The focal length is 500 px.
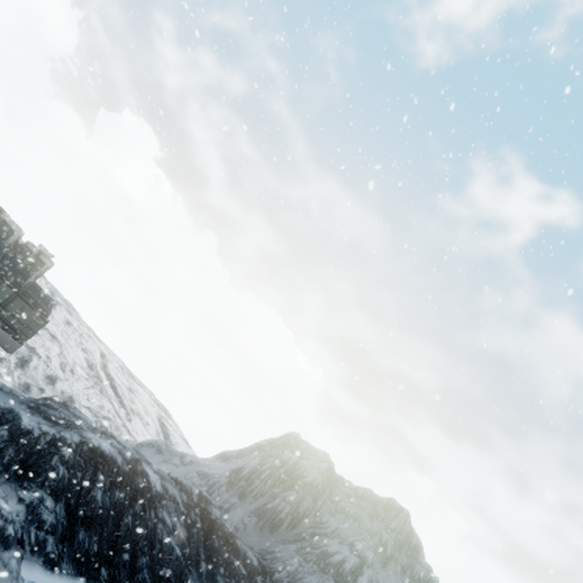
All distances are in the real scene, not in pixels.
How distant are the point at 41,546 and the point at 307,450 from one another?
93.5ft

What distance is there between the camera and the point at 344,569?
2682cm

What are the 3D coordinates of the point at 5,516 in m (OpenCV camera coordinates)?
(-6.33, 5.00, 10.10)

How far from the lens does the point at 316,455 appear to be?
38.1 meters

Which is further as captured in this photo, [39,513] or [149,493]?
[149,493]

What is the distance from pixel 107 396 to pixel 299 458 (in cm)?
1724

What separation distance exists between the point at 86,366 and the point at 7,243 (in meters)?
20.5

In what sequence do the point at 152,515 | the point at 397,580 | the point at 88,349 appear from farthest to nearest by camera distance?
the point at 88,349, the point at 397,580, the point at 152,515

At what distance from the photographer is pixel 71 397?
28.8 meters

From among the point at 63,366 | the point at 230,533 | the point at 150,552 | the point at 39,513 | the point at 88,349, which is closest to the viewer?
the point at 39,513

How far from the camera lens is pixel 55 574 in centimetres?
1158

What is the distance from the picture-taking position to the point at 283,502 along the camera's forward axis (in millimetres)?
32399

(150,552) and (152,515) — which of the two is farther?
(152,515)

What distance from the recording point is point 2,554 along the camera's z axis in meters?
9.68

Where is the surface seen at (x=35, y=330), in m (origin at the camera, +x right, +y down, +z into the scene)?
(-13.53, 2.14, 25.04)

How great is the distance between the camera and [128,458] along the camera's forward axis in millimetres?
17699

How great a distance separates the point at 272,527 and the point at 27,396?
680 inches

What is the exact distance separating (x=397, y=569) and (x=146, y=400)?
124 ft

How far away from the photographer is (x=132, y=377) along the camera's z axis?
205ft

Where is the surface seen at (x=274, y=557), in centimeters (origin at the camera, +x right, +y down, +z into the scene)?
(-106, 1551, 2775)

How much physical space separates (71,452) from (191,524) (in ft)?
31.5

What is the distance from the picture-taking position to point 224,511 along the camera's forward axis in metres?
31.1

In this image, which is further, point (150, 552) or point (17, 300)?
point (17, 300)
